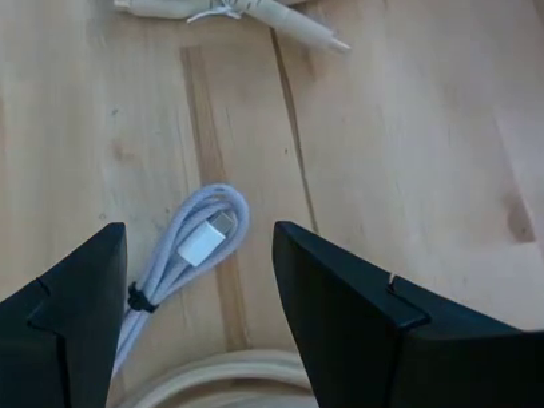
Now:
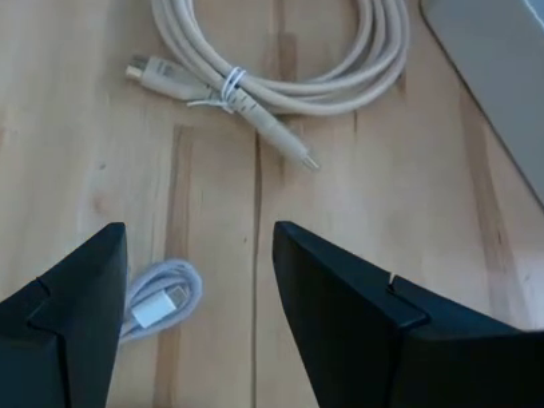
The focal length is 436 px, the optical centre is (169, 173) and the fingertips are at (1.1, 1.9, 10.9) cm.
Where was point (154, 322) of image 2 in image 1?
[205, 258]
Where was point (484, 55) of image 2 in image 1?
out of view
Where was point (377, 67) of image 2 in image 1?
out of view
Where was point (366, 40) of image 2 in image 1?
out of view
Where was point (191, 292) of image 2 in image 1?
[238, 215]
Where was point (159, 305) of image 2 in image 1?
[206, 238]
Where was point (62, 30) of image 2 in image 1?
out of view
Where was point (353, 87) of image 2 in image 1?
out of view
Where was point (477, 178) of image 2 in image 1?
out of view
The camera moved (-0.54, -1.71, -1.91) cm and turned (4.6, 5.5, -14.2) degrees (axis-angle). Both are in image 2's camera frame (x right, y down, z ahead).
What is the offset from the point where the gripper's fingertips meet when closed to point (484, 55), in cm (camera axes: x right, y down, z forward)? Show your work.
In image 1: out of view, so can't triangulate
Depth by eye ≈ 22.9 cm
Right of the camera ≈ 16.8 cm
Down from the camera ≈ -6.3 cm
From the fingertips = (right, down, depth) - fingertips = (16.8, -6.3, 22.9) - (1.1, 1.9, 10.9) = (15.7, -8.2, 12.0) cm
Between the fingers? no
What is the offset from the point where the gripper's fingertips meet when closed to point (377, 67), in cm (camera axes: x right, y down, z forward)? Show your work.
In image 1: out of view, so can't triangulate
Depth by eye ≈ 22.6 cm
Right of the camera = (x - centre x) × depth / focal length = (377 - 169) × 22.6 / 436 = 10.8 cm
Down from the camera = (y - centre y) × depth / focal length = (67 - 173) × 22.6 / 436 = -5.5 cm
From the fingertips = (right, down, depth) - fingertips = (10.8, -5.5, 22.6) - (1.1, 1.9, 10.9) = (9.7, -7.4, 11.7) cm
Between the fingers? no
